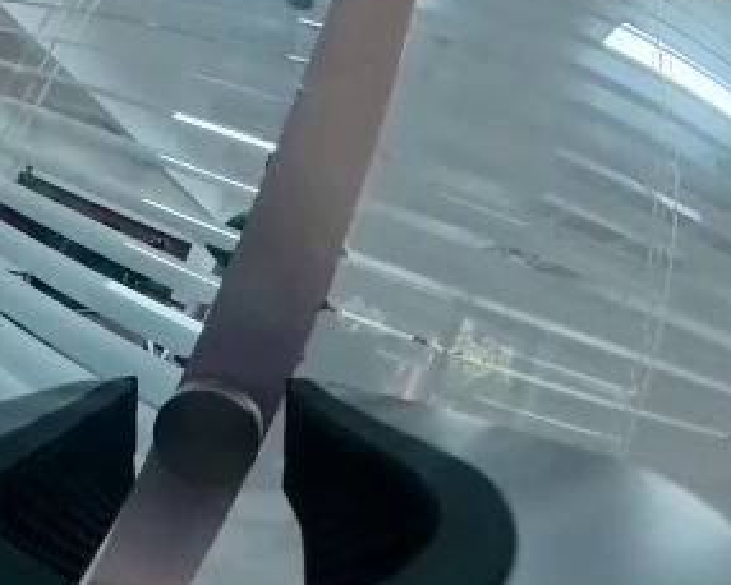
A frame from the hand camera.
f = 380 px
the spot at (x=328, y=259) depth (cm) = 12
the round knob located at (x=205, y=438) camera distance (cm) = 11
straight-line distance the round knob located at (x=205, y=438) to the spot at (x=256, y=295) (cm) = 5
